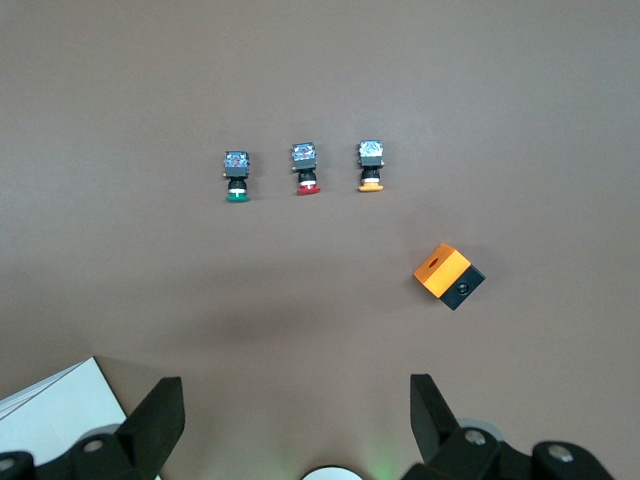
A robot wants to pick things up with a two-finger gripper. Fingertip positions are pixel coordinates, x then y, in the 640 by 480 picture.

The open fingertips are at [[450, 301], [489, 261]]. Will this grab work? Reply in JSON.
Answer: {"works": false, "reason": "finger_hits_object"}

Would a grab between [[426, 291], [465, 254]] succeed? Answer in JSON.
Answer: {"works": true}

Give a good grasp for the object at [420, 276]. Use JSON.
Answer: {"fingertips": [[430, 298], [467, 254]]}

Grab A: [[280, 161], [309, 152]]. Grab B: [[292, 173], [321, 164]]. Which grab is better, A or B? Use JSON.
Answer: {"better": "B", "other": "finger_hits_object"}

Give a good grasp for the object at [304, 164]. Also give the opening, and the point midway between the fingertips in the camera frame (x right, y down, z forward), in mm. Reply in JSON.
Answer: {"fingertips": [[290, 171], [322, 167]], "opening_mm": 53, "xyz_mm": [-26, -117, 628]}

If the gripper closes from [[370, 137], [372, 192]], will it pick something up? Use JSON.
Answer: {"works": true}

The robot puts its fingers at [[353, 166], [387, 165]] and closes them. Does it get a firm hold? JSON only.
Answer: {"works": true}

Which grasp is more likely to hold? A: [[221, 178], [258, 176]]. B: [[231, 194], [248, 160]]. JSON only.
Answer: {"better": "A", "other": "too_narrow"}

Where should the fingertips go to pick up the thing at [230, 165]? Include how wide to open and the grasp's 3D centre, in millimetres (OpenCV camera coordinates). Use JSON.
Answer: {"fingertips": [[222, 176], [256, 177]], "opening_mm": 56, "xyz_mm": [-136, -105, 632]}

